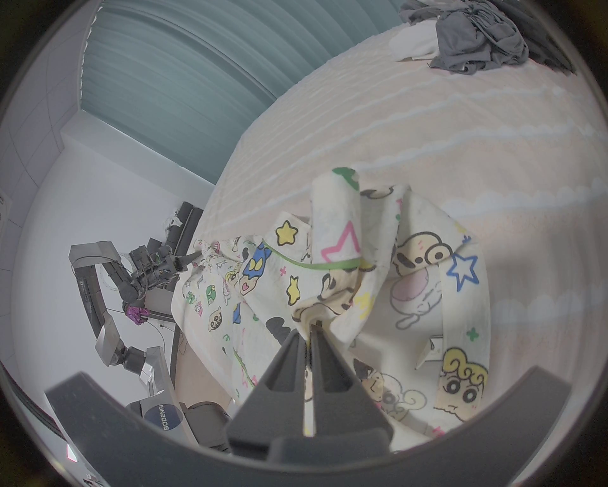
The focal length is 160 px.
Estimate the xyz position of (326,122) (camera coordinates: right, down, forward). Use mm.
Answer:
(47, -246, 285)

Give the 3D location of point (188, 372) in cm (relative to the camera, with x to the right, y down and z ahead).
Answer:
(-132.9, 148.0, 134.8)

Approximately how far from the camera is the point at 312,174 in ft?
0.786

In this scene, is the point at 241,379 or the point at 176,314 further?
the point at 176,314

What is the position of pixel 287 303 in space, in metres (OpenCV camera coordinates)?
(-0.013, 0.047, 0.125)

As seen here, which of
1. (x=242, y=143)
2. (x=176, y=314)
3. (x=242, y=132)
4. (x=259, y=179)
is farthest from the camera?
(x=242, y=132)

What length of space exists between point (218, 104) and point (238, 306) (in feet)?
6.142

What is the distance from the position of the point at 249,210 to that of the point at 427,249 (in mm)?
344

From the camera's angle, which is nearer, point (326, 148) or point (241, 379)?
point (241, 379)

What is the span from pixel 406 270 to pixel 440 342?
0.054 m

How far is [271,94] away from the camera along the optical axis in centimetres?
110.1

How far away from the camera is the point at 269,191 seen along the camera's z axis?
1.060ft

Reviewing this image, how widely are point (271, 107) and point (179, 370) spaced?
3.075m

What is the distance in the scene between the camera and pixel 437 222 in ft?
0.311

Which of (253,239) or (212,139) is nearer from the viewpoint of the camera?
(253,239)

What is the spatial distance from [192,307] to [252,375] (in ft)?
1.338

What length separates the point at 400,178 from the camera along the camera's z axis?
13.7 centimetres

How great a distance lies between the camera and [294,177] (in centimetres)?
27.3

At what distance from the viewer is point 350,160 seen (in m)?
0.195

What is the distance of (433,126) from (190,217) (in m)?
2.554

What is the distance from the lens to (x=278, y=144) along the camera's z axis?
0.420m

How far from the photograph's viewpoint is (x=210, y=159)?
5.970 ft

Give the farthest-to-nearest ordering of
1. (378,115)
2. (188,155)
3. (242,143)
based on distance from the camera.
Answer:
1. (188,155)
2. (242,143)
3. (378,115)
